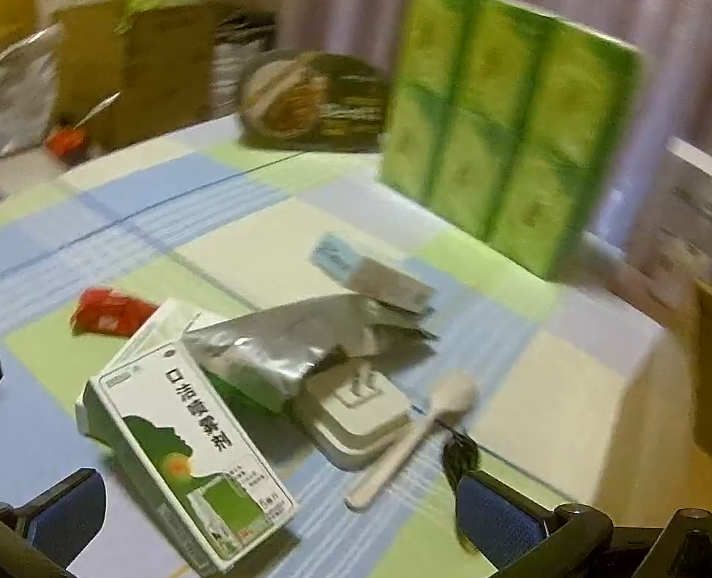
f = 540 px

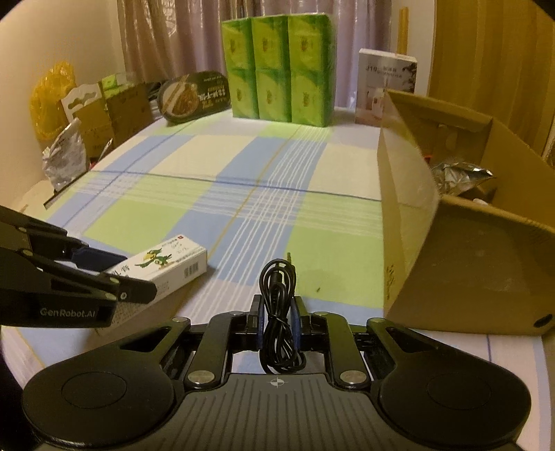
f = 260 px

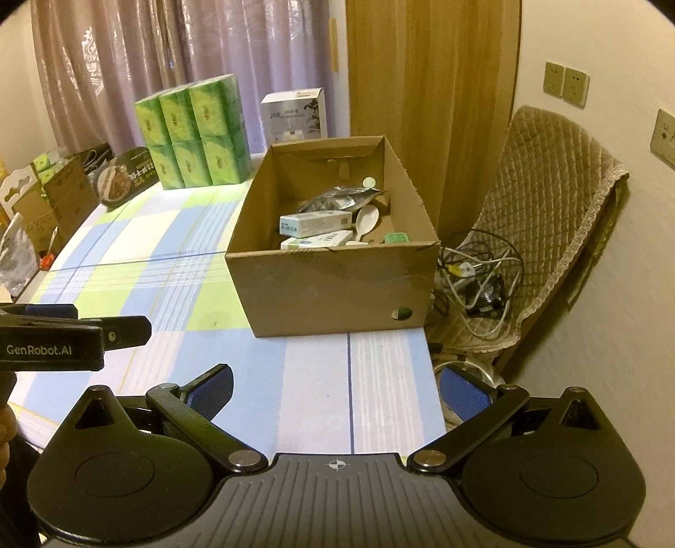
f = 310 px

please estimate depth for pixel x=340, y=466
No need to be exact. About 6 centimetres from the camera.
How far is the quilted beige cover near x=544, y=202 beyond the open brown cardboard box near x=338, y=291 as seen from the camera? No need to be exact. 28 centimetres, approximately.
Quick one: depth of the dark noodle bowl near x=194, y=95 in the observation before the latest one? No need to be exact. 59 centimetres, roughly.
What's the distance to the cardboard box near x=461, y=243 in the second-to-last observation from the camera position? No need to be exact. I'd estimate 13 centimetres.
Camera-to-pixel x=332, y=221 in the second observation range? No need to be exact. 31 centimetres.
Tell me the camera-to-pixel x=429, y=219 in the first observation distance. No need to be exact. Around 62 centimetres.
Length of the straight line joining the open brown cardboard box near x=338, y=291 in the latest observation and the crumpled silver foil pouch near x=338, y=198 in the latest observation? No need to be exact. About 23 centimetres, straight-line.
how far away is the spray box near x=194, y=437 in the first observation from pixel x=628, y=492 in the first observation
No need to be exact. Somewhere around 24 centimetres.
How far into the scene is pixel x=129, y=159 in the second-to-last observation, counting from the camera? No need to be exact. About 48 centimetres.
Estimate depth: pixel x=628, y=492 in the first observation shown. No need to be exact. The depth is 27 centimetres.
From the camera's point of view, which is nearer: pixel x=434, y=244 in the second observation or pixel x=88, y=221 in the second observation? It looks like pixel x=434, y=244 in the second observation is nearer.
